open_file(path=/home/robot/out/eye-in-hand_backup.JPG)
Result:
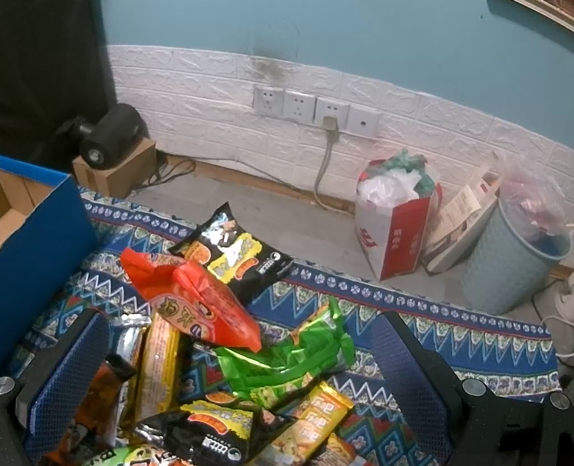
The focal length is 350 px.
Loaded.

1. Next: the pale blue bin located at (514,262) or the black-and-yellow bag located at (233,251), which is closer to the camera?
the black-and-yellow bag
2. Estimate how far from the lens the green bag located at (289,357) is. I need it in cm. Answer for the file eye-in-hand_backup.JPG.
29.1 centimeters
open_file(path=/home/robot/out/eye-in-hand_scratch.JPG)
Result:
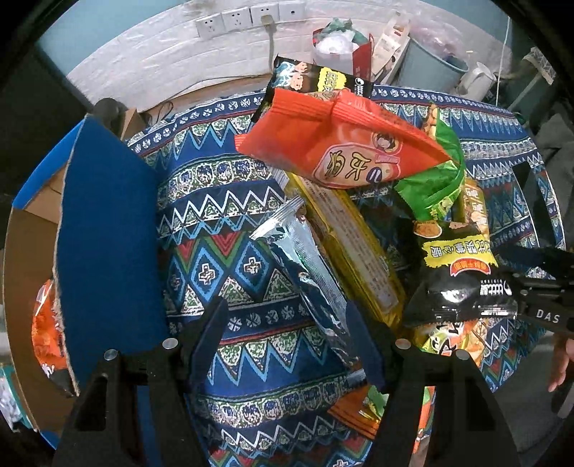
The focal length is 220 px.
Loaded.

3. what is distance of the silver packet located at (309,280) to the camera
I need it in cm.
15.2 centimeters
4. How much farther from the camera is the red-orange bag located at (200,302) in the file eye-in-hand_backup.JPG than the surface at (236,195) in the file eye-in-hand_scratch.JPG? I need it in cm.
11.1 centimeters
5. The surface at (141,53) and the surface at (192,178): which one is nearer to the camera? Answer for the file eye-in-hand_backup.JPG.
the surface at (141,53)
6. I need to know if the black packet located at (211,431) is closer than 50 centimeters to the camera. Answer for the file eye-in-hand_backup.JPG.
yes
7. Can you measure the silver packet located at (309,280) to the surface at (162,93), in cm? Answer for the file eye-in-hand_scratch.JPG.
89.2 centimeters
